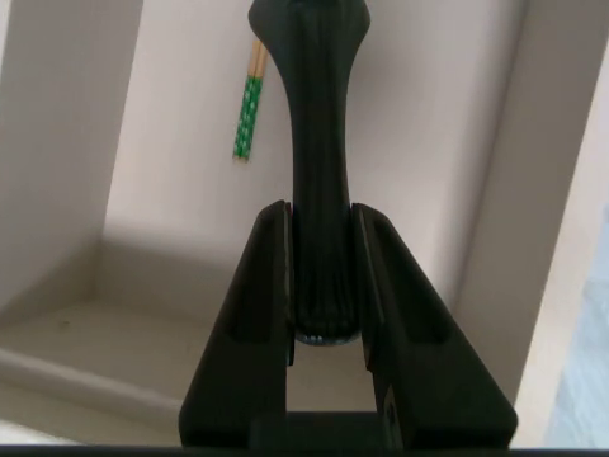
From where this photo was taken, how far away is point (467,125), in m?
0.341
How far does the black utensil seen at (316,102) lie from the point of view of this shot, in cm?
13.7
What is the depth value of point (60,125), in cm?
30.6
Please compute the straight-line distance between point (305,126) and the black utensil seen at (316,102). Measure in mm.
11
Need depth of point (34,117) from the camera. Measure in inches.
11.0
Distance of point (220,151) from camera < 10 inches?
No
